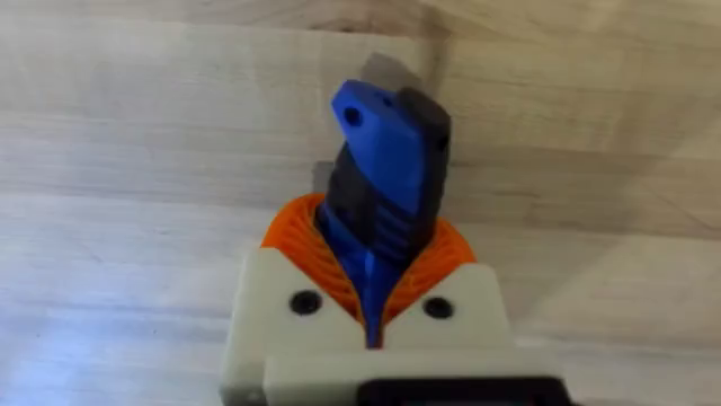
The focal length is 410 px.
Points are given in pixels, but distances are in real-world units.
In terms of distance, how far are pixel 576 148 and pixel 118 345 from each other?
0.319 meters

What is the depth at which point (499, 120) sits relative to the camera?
200 millimetres

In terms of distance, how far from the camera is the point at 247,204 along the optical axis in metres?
0.230

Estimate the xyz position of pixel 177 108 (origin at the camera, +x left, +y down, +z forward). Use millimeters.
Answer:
(93, -44, 203)

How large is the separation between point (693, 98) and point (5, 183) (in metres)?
0.356

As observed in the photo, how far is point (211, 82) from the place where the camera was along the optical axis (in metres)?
0.196

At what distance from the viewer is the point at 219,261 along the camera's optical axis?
250 mm

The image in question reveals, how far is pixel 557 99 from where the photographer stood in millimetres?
194

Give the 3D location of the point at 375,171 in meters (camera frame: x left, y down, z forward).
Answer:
(-0.004, -0.010, 0.171)

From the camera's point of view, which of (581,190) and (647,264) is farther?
(647,264)

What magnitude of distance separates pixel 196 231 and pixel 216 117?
74 mm

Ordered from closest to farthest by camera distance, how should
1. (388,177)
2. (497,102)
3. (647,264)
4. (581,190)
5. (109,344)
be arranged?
(388,177) → (497,102) → (581,190) → (647,264) → (109,344)

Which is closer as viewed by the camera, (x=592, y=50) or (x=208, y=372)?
(x=592, y=50)

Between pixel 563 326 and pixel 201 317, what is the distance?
0.783 ft

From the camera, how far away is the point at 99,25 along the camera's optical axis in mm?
184

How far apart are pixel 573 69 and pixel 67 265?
30.6 centimetres

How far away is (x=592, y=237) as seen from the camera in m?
0.232

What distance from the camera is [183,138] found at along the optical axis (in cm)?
21.1

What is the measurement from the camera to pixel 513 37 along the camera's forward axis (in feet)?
0.590

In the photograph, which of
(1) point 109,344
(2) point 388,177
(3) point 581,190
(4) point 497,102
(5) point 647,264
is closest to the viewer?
(2) point 388,177

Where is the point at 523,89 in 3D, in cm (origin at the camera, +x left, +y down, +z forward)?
(-7.3, -5.0, 19.2)

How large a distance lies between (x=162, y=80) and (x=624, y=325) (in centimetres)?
30.5

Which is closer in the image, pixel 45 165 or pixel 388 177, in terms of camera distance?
pixel 388 177
